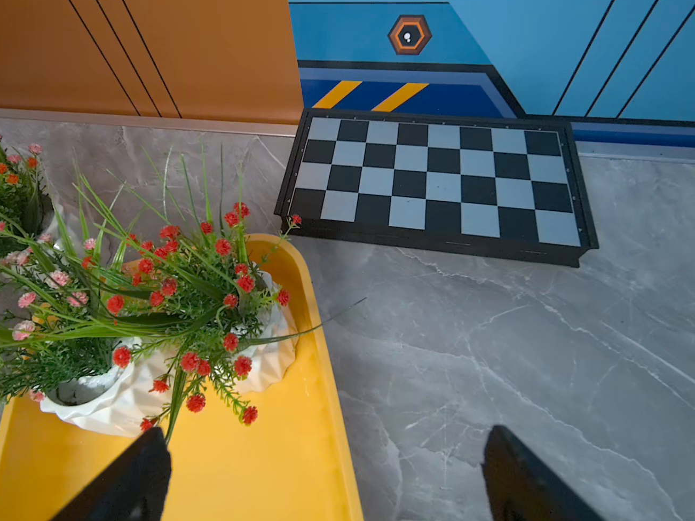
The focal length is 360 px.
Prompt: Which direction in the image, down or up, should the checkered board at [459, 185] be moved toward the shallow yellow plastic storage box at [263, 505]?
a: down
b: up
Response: a

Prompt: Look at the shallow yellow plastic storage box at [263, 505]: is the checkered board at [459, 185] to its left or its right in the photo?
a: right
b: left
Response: a

